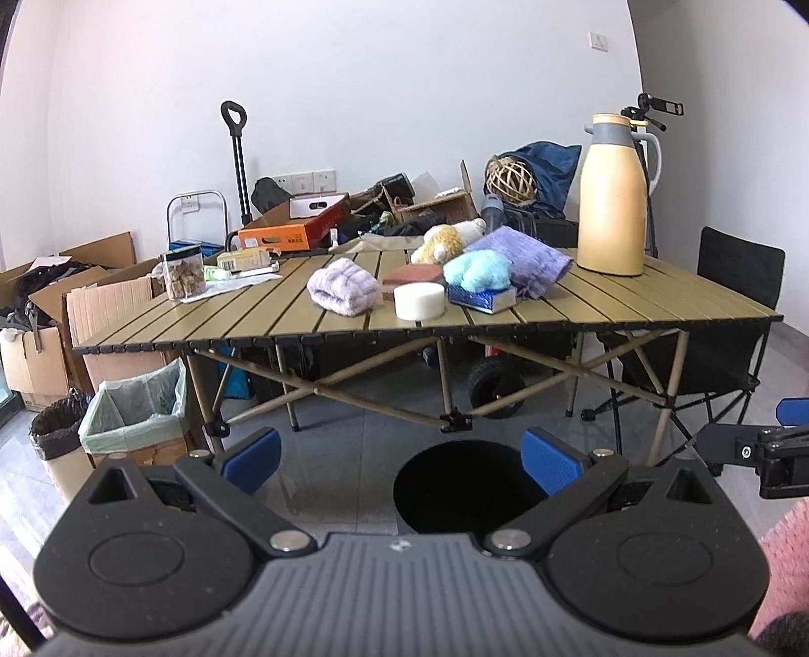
**Question:** one word, left or right: which side of the black round bin at (463, 487) is the lined box bin at (134, 410) on in the picture?
**Answer:** left

**Question:** I need to know whether the white round block at (419, 300) is too wide for fingers that open to 36 mm. Is it? (Y/N)
**Answer:** Y

**Question:** Keeping the white round block at (419, 300) where it is, which way must the tall yellow thermos be moved to reach it, right or left?
**Answer:** left

